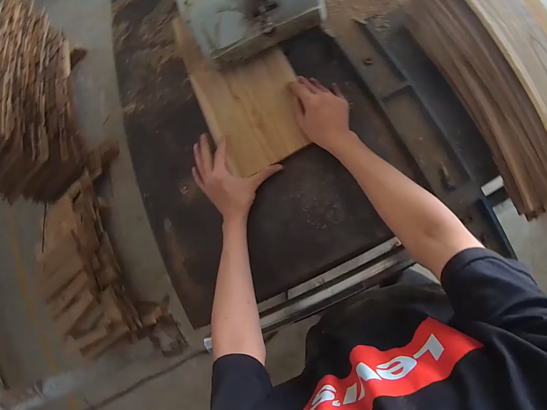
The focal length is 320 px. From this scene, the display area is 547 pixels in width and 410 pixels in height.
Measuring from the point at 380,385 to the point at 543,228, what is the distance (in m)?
1.515

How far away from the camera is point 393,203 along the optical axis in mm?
412

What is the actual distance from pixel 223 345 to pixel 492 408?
0.329 meters

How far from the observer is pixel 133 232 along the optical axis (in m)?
1.871

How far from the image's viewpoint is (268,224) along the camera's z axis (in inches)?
24.05

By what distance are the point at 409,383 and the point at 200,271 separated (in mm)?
496

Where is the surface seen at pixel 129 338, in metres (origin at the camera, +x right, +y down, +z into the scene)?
(-0.730, 0.645, 1.344)

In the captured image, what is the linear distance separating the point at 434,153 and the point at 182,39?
0.655m

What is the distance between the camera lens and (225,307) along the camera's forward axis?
1.476 ft

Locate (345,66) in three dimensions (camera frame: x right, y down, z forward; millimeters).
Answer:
(139, -284, 595)

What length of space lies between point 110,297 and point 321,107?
4.619 ft

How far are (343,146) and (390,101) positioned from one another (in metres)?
0.163

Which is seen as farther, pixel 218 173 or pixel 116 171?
pixel 116 171

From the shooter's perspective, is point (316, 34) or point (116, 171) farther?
point (116, 171)

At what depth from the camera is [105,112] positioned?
186.3cm

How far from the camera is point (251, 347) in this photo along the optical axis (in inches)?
15.70

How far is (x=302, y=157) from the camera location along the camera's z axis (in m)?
0.617

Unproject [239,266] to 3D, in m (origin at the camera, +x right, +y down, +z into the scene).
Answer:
(-0.057, 0.100, 0.515)

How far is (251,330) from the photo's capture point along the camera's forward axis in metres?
0.430

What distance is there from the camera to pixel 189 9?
1.524 feet
